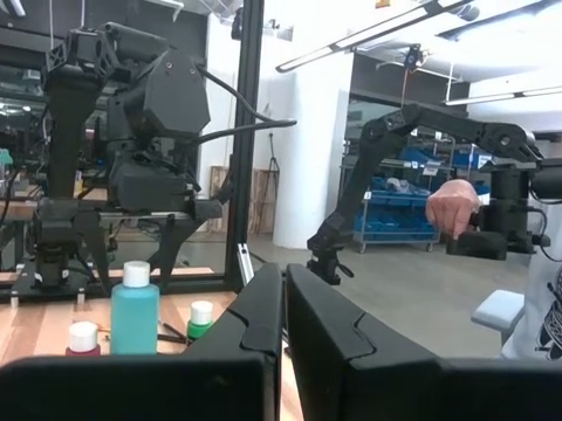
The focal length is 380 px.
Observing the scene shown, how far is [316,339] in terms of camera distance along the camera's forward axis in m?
0.074

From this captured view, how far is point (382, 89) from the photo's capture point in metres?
4.991

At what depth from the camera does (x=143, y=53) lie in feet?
1.273

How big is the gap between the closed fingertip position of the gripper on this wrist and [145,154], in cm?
31.4

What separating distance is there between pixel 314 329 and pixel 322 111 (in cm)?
410.5

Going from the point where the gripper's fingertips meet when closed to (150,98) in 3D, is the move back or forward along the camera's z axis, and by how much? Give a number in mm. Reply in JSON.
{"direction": "forward", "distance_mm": 208}

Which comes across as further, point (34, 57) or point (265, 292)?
point (34, 57)

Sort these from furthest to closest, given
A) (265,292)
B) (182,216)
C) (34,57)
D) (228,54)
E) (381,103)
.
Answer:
(381,103) > (228,54) > (34,57) > (182,216) > (265,292)

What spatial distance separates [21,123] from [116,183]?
388.7cm

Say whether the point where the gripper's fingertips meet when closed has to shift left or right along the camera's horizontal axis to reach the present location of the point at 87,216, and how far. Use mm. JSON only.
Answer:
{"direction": "left", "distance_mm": 195}

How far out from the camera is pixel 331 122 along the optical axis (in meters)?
4.066

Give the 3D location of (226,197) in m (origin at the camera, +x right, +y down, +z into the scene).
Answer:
(-0.114, -0.028, 0.790)

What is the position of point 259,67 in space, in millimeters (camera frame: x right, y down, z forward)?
(-46, -299, 791)

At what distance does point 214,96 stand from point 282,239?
183.8cm

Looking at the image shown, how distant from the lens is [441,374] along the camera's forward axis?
3.7 centimetres

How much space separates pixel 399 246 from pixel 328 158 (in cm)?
182.7

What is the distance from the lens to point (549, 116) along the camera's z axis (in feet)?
15.438

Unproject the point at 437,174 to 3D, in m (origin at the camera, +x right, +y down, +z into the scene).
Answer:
(1.981, -0.453, 4.948)

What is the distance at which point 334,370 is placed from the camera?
6.5 centimetres

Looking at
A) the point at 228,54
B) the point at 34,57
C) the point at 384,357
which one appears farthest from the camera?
the point at 228,54

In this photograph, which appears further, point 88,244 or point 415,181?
point 415,181

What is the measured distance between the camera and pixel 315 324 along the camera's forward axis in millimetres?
74

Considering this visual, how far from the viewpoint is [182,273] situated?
866 millimetres

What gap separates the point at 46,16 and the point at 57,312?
12.884 feet

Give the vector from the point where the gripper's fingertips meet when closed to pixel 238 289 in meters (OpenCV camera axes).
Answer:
(-0.096, 0.150, 0.702)

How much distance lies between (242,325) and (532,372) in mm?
43

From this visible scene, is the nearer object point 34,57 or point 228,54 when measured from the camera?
point 34,57
